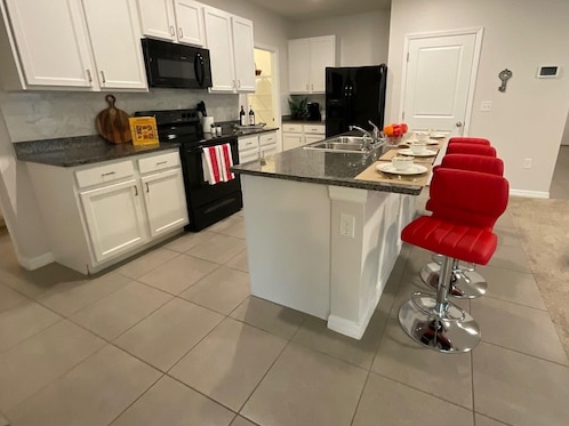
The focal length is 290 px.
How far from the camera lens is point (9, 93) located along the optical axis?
2.25 meters

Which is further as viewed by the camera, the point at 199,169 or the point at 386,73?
the point at 386,73

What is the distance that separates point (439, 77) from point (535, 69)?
108cm

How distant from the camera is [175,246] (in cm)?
288

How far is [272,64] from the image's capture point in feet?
15.8

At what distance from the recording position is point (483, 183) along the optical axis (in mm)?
1368

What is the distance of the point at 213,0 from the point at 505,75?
385 centimetres

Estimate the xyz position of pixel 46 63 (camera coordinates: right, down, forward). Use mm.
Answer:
(-1652, -1061, 2102)

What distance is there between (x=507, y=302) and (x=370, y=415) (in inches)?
50.0

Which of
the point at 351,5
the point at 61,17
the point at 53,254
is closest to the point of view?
the point at 61,17

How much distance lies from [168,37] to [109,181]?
1.55 m

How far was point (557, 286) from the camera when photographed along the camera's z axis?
6.42ft

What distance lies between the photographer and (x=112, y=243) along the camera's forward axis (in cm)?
247

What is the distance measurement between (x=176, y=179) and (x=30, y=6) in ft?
4.98

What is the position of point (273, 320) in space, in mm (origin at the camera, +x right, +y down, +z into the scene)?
(-53, 653, 1864)

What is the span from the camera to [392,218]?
2.05 m

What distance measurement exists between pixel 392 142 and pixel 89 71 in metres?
2.54

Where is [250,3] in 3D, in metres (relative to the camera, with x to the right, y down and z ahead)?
(-0.48, -3.12, 4.10)

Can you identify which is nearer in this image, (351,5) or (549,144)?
(549,144)

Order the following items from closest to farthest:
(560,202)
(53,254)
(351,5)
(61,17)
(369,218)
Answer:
(369,218) → (61,17) → (53,254) → (560,202) → (351,5)

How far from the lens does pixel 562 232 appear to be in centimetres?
265

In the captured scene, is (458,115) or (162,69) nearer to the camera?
(162,69)

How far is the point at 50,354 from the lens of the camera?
5.82ft
